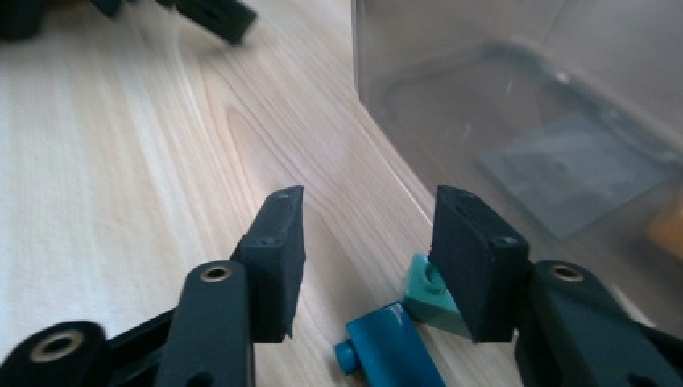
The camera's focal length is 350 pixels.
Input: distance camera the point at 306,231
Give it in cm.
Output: The point at 306,231 sits about 14.2 cm away.
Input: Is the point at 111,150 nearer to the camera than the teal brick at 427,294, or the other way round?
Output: The teal brick at 427,294 is closer.
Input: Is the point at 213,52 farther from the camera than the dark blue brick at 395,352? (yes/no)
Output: yes
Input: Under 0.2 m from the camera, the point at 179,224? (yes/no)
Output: yes
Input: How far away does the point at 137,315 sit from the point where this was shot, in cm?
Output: Around 12.2 cm.
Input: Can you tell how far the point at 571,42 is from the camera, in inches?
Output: I'd say 8.0 in.
